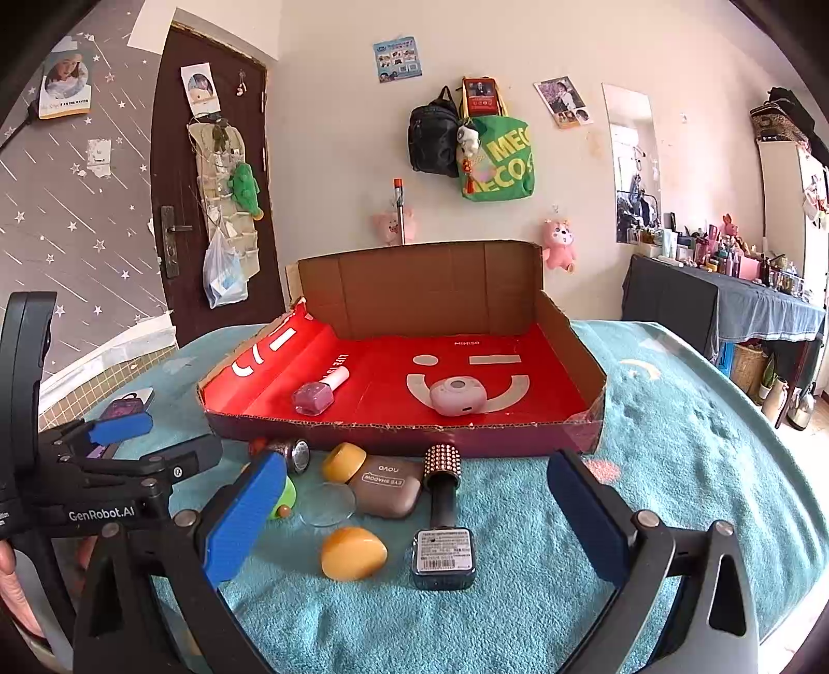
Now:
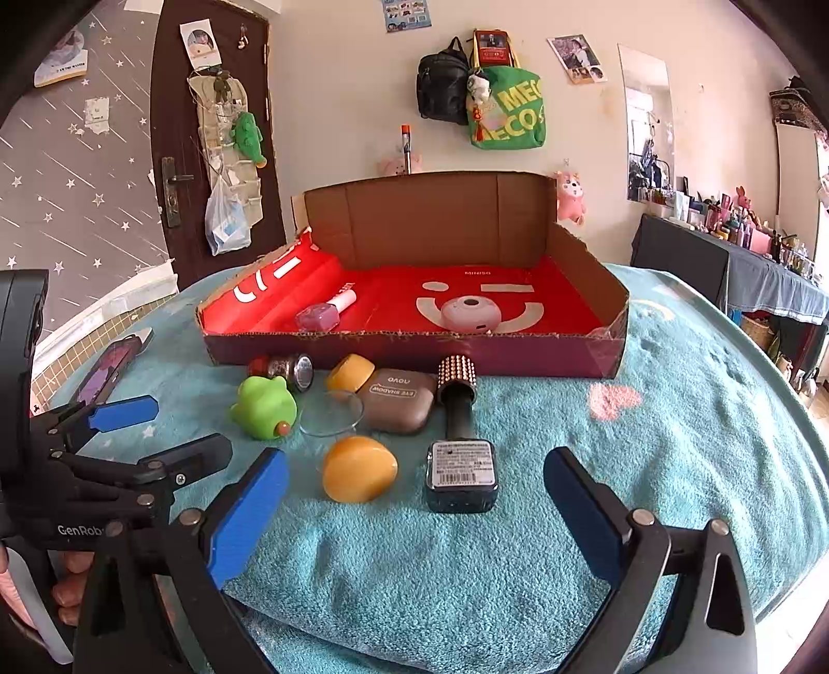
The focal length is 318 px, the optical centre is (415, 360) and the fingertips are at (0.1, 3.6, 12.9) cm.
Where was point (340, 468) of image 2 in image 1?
[336, 555]
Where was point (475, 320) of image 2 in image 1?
[461, 403]
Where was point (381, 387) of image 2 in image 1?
[372, 475]
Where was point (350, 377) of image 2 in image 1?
[344, 465]
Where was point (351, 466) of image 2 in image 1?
[345, 554]
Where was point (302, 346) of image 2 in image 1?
[298, 432]
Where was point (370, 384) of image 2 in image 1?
[362, 472]
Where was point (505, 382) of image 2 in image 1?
[488, 465]
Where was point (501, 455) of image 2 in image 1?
[481, 537]
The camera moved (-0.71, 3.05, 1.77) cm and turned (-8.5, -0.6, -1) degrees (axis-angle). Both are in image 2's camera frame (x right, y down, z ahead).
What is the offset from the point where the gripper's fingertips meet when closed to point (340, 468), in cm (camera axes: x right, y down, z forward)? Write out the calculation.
Same point in image 1: (336, 555)
Lens distortion: too large to triangulate
Depth by eye: about 13.7 cm
Right of the camera: about -3.4 cm
Down from the camera: about 4.9 cm
From the fingertips = (right, down, depth) - fingertips = (-3.4, 4.9, 13.7) - (0.1, 3.6, 12.9) = (-3.5, 1.3, 0.8) cm
If I closed now, would that point be between the fingertips? maybe
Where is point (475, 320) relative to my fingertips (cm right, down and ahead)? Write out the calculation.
Same point in image 1: (461, 403)
Lens distortion: small
With the camera's turn undone = (461, 403) rotated by (8.5, 0.6, 1) degrees = (464, 356)
Disparity in y = 356 - 320 = 36 px
Pixels from centre = 356 - 360 = -4 px
Depth = (focal length * move down - pixels from centre * move ahead) / disparity = (318 * 3.05 - (-4) * 1.77) / 36 = (969.9 - (-7.08)) / 36 = 976.98 / 36 = 27.1 cm
Right of the camera = (x - centre x) * depth / focal length = (475 - 415) * 27.1 / 318 = 5.1 cm
Down from the camera = (y - centre y) * depth / focal length = (320 - 360) * 27.1 / 318 = -3.4 cm
From the fingertips = (right, down, depth) - fingertips = (5.1, -3.4, 27.1) - (0.1, 3.6, 12.9) = (5.0, -7.0, 14.2) cm
If I closed now, would that point be between the fingertips? no
